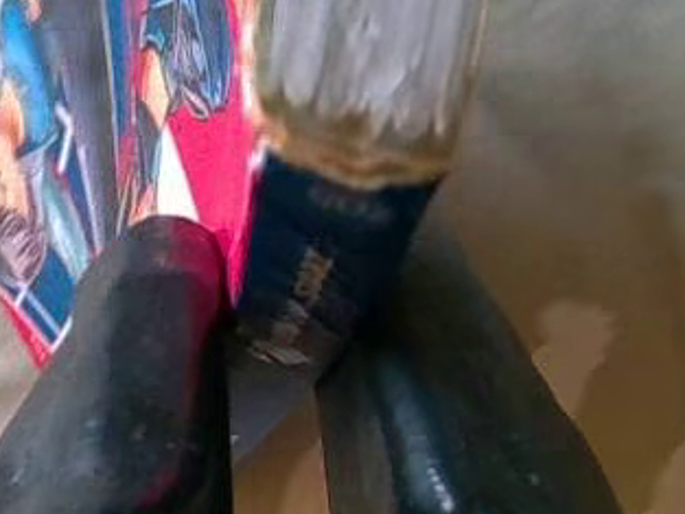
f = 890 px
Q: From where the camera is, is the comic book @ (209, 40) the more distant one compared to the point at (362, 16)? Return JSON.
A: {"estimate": true}
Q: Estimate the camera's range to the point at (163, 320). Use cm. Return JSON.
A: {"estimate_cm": 6.7}
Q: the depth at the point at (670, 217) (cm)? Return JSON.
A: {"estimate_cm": 16.1}
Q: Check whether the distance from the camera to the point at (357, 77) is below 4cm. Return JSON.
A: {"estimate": false}
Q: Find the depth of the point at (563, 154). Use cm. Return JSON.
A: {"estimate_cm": 16.8}
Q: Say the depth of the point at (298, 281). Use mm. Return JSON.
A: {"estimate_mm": 66}
